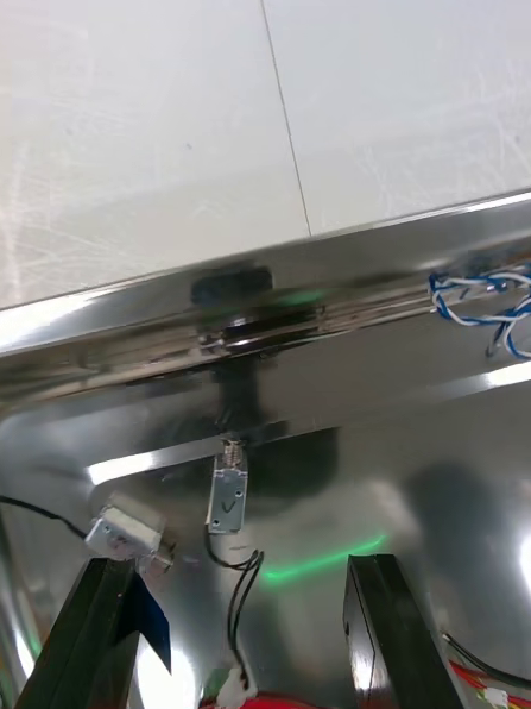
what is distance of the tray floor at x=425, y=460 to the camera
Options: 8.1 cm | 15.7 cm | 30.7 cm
15.7 cm
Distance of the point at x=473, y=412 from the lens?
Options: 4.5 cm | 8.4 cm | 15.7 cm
15.7 cm
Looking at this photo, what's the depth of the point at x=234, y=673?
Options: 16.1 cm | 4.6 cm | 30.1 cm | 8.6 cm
16.1 cm
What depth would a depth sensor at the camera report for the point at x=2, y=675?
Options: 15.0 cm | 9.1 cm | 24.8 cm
15.0 cm
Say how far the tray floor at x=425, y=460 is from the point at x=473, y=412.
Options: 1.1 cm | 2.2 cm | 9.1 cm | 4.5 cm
2.2 cm
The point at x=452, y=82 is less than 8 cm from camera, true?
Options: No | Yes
No
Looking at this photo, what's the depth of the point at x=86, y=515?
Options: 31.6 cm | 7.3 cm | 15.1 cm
15.1 cm
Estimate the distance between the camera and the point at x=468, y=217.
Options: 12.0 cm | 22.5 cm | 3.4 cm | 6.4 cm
12.0 cm
